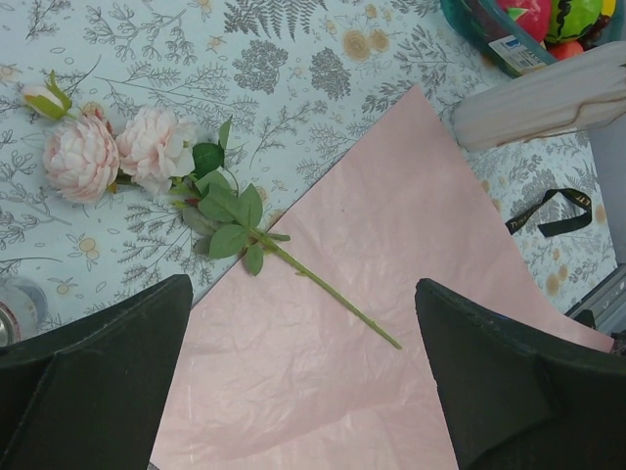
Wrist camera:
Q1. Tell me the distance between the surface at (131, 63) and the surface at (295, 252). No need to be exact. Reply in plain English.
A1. Just about 25 cm.

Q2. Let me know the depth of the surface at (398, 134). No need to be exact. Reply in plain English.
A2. Its depth is about 51 cm.

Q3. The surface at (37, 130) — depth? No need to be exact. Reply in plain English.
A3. The surface at (37, 130) sits about 32 cm away.

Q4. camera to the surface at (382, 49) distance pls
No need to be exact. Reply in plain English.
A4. Its depth is about 50 cm.

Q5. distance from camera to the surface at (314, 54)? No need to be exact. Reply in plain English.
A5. Approximately 45 cm.

